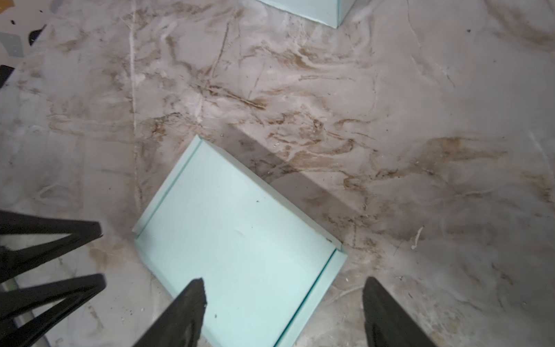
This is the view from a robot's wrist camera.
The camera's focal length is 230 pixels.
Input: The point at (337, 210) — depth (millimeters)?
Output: Its depth is about 208 mm.
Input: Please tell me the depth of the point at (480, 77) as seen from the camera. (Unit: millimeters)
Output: That's 192 mm.
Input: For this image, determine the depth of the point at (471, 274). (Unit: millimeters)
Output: It's roughly 173 mm from the lens.
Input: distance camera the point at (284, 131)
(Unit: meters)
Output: About 0.235 m.
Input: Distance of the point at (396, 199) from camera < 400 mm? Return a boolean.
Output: True
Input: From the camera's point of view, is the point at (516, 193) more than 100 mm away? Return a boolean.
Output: True
